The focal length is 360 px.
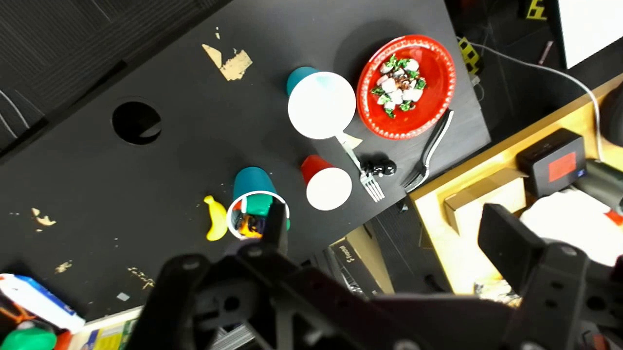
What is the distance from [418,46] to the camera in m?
0.580

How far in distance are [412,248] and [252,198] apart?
1.651 metres

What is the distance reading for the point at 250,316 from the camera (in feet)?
0.379

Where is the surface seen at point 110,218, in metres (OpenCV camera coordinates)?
(-0.366, 0.077, 0.642)

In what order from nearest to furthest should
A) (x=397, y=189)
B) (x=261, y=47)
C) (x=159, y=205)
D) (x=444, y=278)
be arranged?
(x=261, y=47) < (x=159, y=205) < (x=397, y=189) < (x=444, y=278)

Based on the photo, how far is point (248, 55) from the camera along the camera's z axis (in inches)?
22.03

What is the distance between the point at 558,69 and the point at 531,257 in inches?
78.80

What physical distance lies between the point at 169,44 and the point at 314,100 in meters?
0.231

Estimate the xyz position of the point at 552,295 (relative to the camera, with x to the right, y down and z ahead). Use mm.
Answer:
(58, 29, 88)

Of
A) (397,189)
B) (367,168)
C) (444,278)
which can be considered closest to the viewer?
(367,168)

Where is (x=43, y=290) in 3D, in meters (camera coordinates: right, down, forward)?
(-0.516, 0.219, 0.680)

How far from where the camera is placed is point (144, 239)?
68.3 centimetres

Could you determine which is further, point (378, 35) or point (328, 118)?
point (378, 35)

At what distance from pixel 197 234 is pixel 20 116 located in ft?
3.086

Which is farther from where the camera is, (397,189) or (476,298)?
(397,189)

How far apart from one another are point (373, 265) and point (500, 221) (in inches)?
38.32

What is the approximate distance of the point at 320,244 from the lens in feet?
2.641

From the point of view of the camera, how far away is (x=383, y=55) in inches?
22.39

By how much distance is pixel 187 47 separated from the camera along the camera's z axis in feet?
1.747

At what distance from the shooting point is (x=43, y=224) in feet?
2.026

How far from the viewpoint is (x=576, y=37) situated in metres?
0.830

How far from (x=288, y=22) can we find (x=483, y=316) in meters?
0.540

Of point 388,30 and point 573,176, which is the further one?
point 573,176
